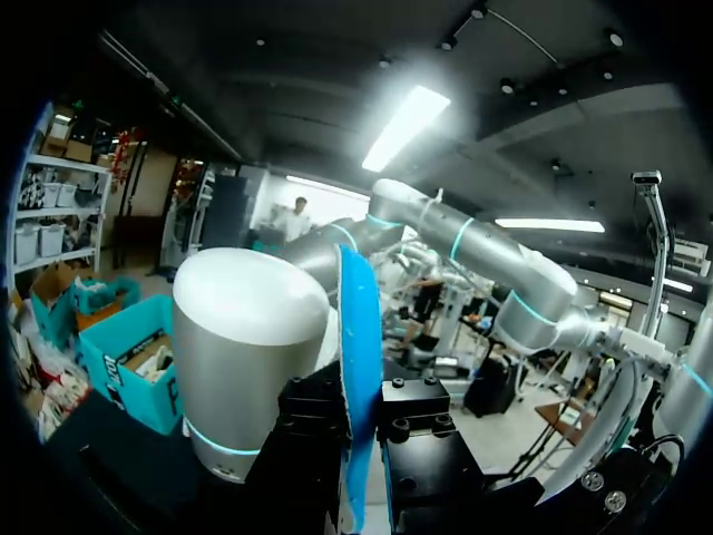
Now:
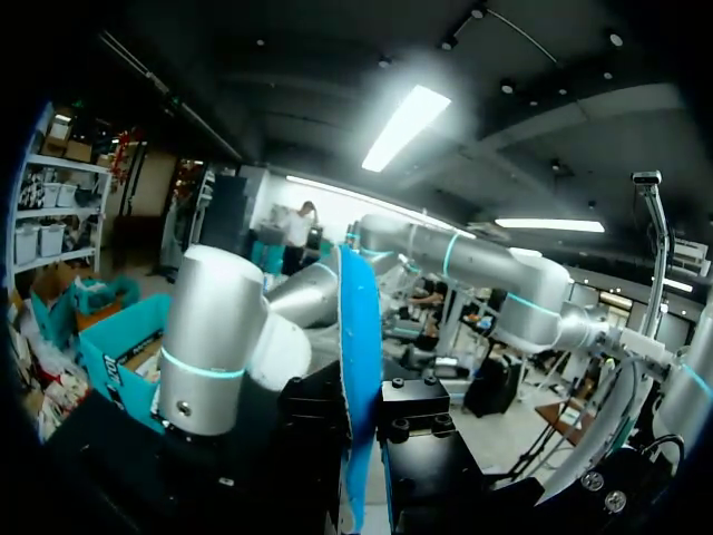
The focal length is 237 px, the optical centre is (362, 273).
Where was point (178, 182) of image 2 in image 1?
[178, 182]
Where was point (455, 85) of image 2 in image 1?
[454, 85]
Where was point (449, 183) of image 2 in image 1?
[449, 183]
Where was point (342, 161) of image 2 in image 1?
[342, 161]
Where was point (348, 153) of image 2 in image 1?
[348, 153]
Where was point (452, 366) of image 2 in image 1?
[452, 366]
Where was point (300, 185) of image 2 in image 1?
[300, 185]
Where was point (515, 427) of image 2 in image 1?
[515, 427]
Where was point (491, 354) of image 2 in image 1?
[491, 354]
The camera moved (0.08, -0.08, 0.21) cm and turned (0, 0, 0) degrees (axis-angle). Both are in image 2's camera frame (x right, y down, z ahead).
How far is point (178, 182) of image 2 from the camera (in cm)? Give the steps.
Same point in image 1: (178, 182)
Lens distortion: too large to triangulate
Depth by eye ~ 298.7 cm
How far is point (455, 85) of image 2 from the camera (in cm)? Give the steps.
Same point in image 1: (454, 85)
Lens distortion: too large to triangulate
Depth by eye ~ 157.8 cm
